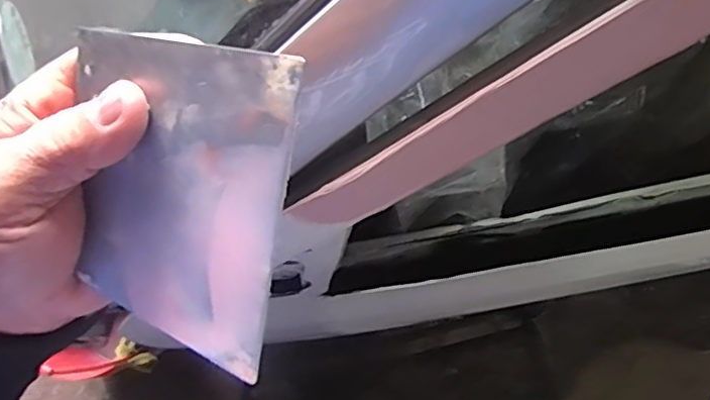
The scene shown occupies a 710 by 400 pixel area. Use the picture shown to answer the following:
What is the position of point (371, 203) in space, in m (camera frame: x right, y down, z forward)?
(0.009, 0.002, 0.330)

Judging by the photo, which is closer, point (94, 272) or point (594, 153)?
point (94, 272)

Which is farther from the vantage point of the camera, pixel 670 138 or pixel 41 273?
pixel 670 138

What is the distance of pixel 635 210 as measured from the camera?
566mm

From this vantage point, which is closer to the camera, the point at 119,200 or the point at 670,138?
the point at 119,200

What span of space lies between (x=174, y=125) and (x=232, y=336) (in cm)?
8.0

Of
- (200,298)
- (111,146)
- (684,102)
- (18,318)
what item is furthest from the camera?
(684,102)

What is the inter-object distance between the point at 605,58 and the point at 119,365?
1483mm

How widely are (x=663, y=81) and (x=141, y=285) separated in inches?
25.64

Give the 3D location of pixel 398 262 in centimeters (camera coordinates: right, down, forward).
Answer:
(4.4, 6.2, 60.4)

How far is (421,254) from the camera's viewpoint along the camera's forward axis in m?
0.605

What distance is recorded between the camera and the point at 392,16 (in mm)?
268

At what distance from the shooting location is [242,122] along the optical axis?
198 millimetres

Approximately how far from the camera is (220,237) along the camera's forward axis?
21.6 centimetres

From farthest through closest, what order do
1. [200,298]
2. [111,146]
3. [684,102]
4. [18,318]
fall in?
[684,102]
[18,318]
[200,298]
[111,146]

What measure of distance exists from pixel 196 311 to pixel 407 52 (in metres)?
0.153

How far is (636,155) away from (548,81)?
554 millimetres

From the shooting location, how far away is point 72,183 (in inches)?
8.46

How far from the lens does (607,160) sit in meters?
0.741

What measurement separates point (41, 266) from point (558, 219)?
0.459m

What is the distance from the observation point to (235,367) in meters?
0.232

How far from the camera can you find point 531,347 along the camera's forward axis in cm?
139.6

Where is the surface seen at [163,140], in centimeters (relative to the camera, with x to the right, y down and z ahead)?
(-6.5, -2.0, 21.3)
